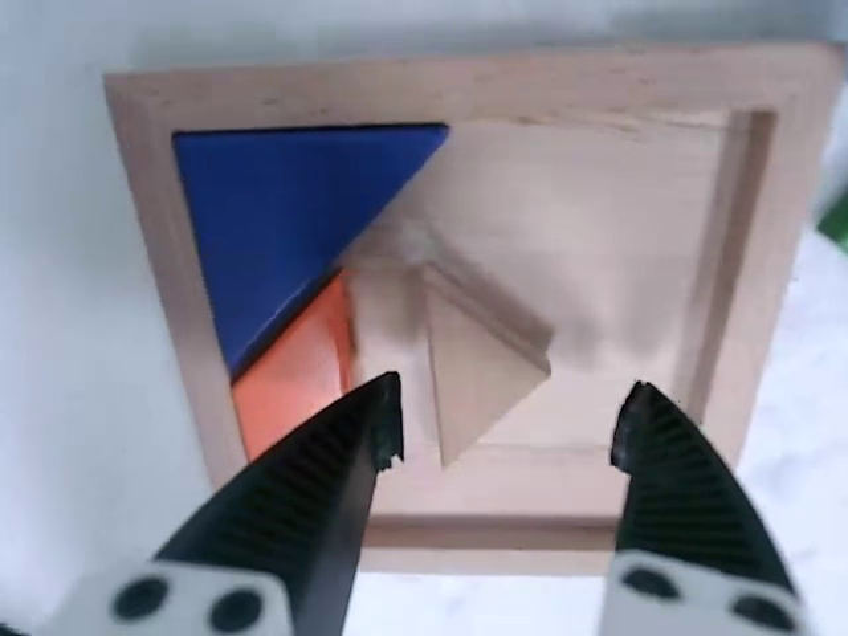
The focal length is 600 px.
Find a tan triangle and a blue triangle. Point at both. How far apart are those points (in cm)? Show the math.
Tan triangle: pixel (484, 371), depth ≈ 12.6 cm
Blue triangle: pixel (281, 199), depth ≈ 10.6 cm
Difference in the image plane ≈ 4.9 cm
Depth difference = 12.6 - 10.6 = 2.0 cm
Total distance = sqrt(difference in the image plane^2 + depth difference^2) = sqrt(4.9^2 + 2.0^2) = 5.3 cm
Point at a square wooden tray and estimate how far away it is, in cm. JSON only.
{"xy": [616, 191], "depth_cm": 11.2}
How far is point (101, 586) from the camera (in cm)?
7.4
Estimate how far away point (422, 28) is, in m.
0.100
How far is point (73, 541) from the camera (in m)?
0.160
